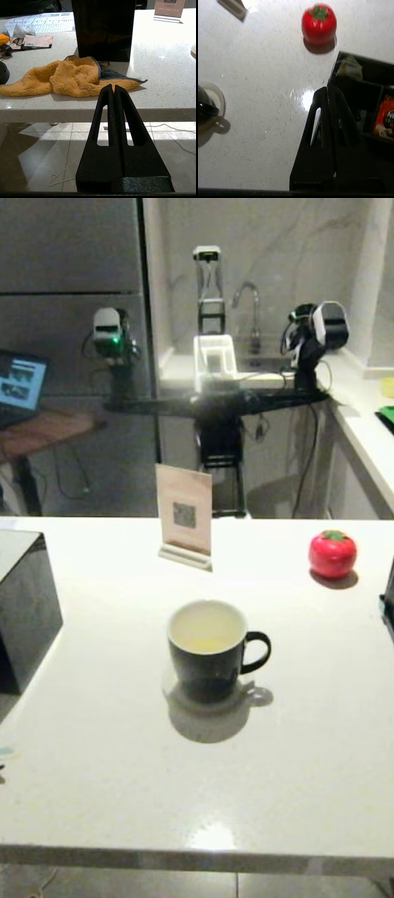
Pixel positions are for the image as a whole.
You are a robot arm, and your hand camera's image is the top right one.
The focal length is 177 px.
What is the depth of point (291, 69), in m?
0.367
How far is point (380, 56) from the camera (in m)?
0.382
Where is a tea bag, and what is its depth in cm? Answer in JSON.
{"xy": [349, 69], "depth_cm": 27.5}
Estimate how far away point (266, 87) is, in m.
0.354
